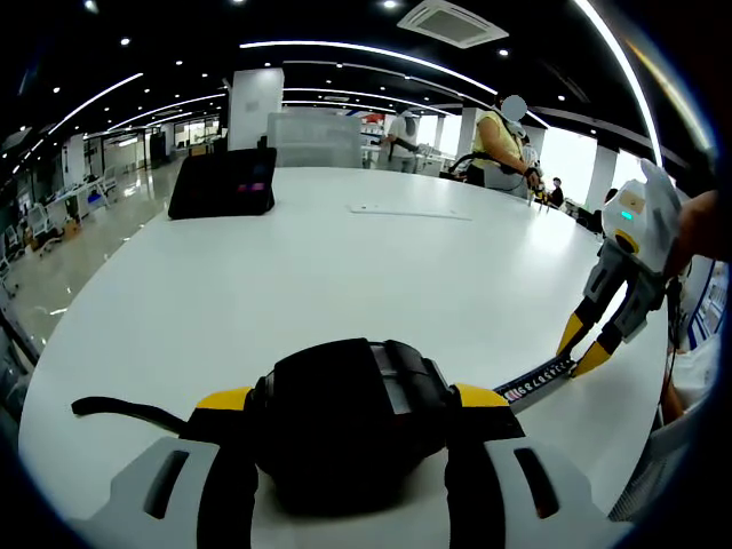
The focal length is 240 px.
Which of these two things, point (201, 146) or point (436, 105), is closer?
point (201, 146)

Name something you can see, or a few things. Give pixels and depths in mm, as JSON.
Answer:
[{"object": "tape measure case", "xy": [344, 439], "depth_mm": 62}]

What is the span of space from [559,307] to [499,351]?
187 mm

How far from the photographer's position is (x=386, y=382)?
0.07 m

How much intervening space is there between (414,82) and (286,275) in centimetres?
636.5

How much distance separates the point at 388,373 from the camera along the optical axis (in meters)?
0.07

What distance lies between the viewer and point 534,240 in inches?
20.84

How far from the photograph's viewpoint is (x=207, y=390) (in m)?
0.14

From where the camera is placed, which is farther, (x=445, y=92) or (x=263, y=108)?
(x=445, y=92)

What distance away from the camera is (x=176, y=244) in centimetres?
30.8

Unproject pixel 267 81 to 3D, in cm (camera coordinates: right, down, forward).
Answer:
(-187.6, -399.2, 339.5)

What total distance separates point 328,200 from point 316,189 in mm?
121

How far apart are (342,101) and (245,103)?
2877 mm

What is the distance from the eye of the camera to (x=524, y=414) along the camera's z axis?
13.9cm

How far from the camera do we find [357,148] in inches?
42.57

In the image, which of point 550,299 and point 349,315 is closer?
point 349,315

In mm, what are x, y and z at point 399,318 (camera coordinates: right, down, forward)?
(39, 38, 230)

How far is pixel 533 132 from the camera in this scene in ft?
13.69
